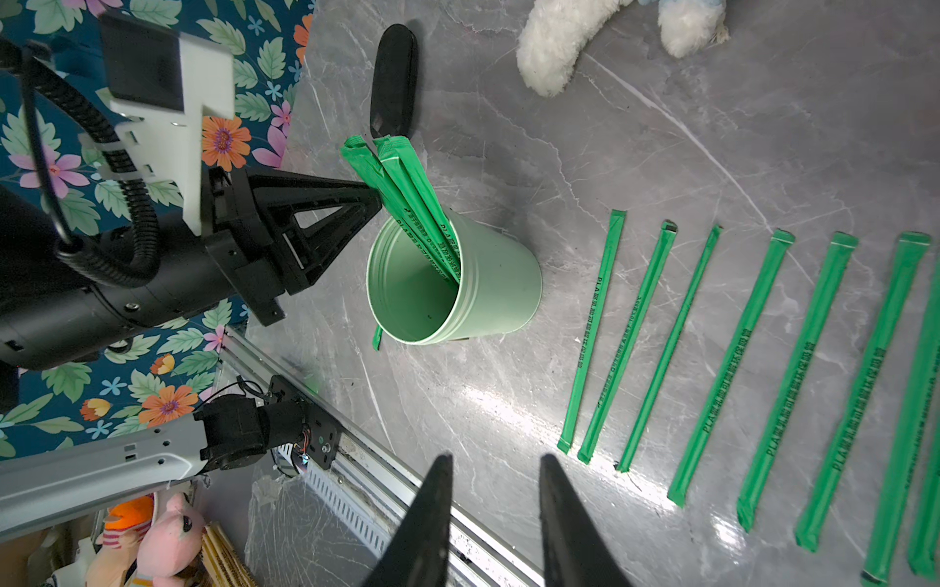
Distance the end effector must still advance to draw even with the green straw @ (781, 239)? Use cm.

19.5 cm

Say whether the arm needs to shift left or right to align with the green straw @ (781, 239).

Right

